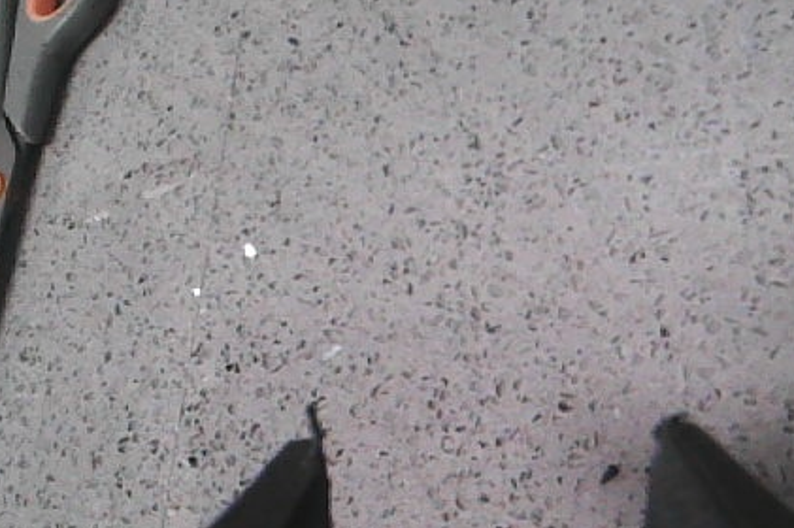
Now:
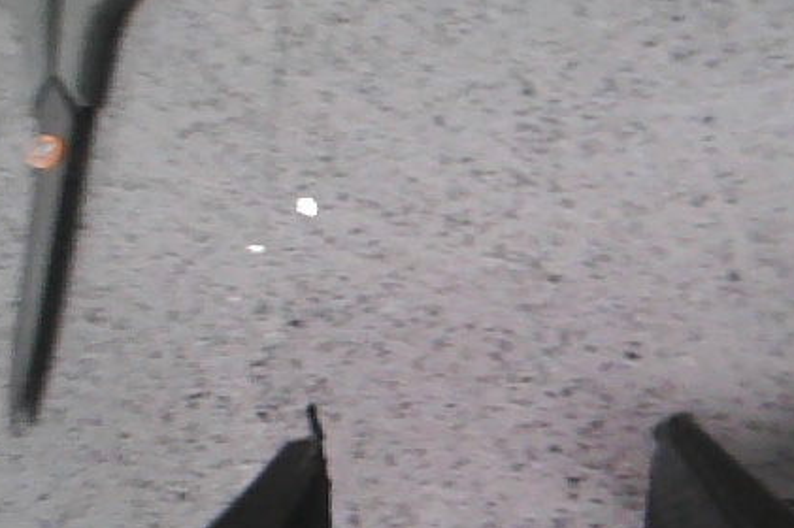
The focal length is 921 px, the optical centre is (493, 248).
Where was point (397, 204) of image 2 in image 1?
[340, 251]
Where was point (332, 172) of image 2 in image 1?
[278, 217]
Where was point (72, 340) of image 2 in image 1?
[2, 379]
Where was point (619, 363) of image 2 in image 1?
[552, 414]
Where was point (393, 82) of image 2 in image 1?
[342, 130]
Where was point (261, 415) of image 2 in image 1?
[191, 461]
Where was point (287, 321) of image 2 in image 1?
[223, 365]
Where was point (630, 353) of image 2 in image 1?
[563, 405]
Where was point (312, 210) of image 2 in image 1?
[255, 254]
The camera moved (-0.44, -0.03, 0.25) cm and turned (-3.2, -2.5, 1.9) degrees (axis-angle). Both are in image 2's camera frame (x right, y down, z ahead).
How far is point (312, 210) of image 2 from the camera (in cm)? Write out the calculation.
In image 1: (255, 254)
Lens distortion: small
Without the rotation = (255, 254) rotated by (3.2, 2.5, -1.9) degrees = (297, 210)
Disparity in x = 297 - 312 = -15 px
Pixels from centre = 297 - 493 = -196 px
Depth = (focal length * move right - pixels from centre * move ahead) / disparity = (921 * (-0.44) - (-196) * 0.25) / (-15) = (-405.24 - (-49)) / (-15) = -356.24 / (-15) = 23.7 cm
